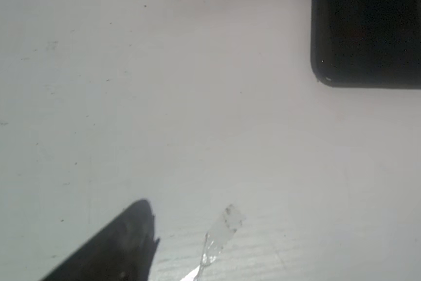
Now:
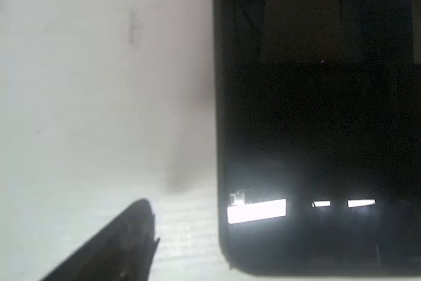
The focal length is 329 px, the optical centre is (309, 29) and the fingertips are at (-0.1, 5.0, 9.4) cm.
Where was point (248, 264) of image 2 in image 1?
[327, 76]
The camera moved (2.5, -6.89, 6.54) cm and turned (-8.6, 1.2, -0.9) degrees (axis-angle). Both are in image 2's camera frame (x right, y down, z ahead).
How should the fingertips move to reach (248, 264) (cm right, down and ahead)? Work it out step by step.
Match in image 1: (327, 76)
Lens distortion: small
With the camera's turn undone = (327, 76) rotated by (8.6, -1.2, 0.9) degrees = (320, 27)
Parallax in y = 27 - 264 = -237 px
Pixels from centre = 27 - 29 = -2 px
Depth = (focal length * move down - pixels from centre * move ahead) / parallax = (329 * (-6.89) - (-2) * 6.54) / (-237) = (-2266.81 - (-13.08)) / (-237) = -2253.73 / (-237) = 9.5 cm
Right of the camera: about -1.8 cm
Down from the camera: about 6.4 cm
Offset = (right, down, depth) - fingertips = (-1.8, 6.4, 9.5) - (-0.1, 5.0, 9.4) = (-1.7, 1.4, 0.1) cm
Between the fingers? maybe
